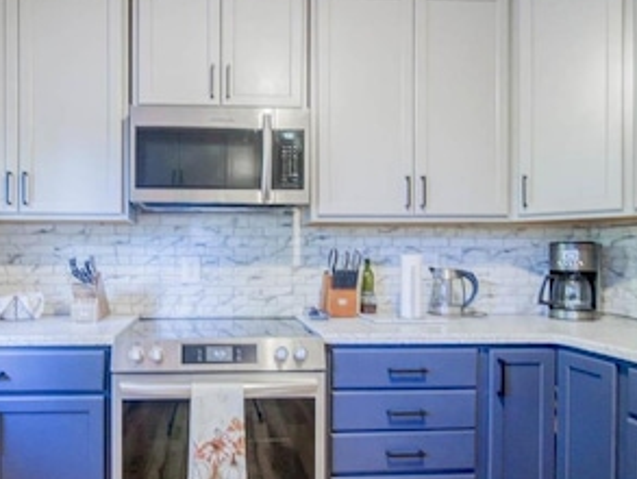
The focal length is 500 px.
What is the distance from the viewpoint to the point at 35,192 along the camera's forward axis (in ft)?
6.64

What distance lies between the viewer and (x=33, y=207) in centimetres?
202

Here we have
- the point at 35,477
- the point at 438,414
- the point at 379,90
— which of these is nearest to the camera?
the point at 35,477

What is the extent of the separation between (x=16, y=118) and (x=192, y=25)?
2.91ft

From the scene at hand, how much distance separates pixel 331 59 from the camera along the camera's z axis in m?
2.34

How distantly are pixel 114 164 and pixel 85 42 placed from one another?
55cm

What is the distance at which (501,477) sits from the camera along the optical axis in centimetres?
207

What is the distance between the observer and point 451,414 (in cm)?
204

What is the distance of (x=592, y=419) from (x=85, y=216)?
216 cm

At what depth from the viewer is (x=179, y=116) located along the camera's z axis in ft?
6.73

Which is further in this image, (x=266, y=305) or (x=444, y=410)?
(x=266, y=305)

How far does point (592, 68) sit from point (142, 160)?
1.95m

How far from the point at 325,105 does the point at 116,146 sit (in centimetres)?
97

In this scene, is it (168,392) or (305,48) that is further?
(305,48)

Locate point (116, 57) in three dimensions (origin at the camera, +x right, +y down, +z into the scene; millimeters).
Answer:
(-920, -805, 2106)

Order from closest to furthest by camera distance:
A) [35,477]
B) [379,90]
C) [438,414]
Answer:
[35,477] → [438,414] → [379,90]

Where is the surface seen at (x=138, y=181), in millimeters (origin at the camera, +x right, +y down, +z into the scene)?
(-787, -243, 2009)

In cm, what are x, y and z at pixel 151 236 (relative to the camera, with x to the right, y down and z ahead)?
(-88, -1, 241)

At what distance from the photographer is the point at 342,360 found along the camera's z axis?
1.96 metres

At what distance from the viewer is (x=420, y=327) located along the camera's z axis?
84.9 inches

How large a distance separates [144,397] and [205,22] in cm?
163

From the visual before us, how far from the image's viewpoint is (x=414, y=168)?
243 centimetres

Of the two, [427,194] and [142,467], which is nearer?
[142,467]
